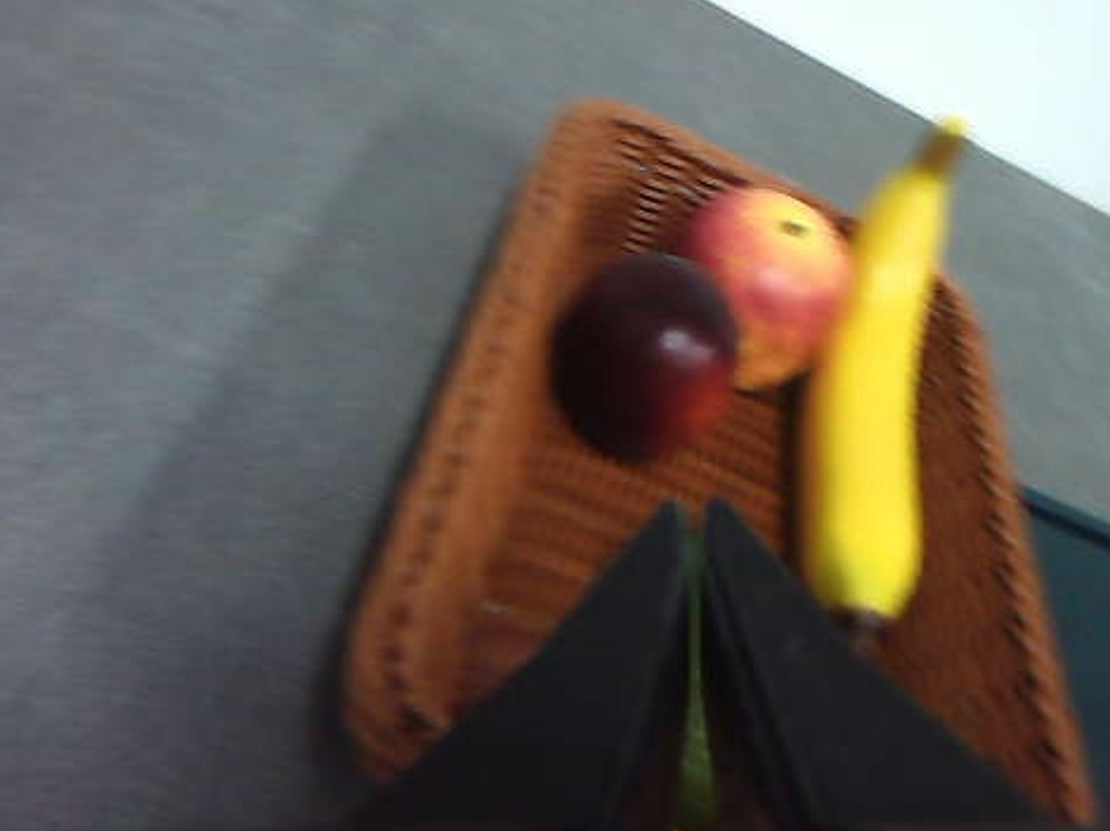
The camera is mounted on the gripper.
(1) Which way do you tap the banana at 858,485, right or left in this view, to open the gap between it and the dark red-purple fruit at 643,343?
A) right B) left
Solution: A
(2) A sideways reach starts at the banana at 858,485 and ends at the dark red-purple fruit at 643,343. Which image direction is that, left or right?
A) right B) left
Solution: B
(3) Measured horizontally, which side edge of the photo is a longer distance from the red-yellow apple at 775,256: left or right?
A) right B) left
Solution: B
